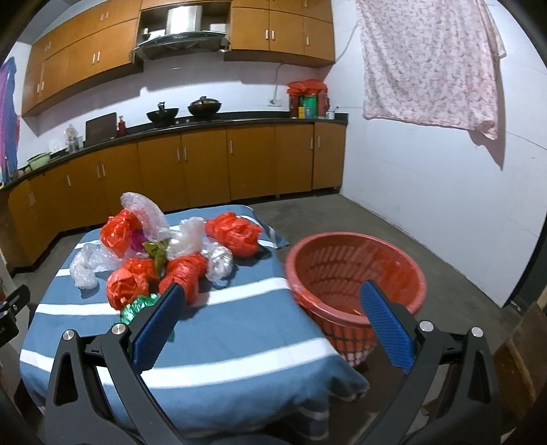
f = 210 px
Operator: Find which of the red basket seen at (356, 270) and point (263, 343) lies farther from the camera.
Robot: The red basket seen at (356, 270).
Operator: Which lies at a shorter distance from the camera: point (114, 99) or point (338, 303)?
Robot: Point (338, 303).
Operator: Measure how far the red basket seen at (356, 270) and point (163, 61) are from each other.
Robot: 2411 mm.
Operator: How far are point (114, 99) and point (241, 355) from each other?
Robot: 2473 mm.
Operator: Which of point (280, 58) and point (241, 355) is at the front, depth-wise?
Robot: Point (241, 355).
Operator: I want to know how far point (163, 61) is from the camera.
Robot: 1445 mm.
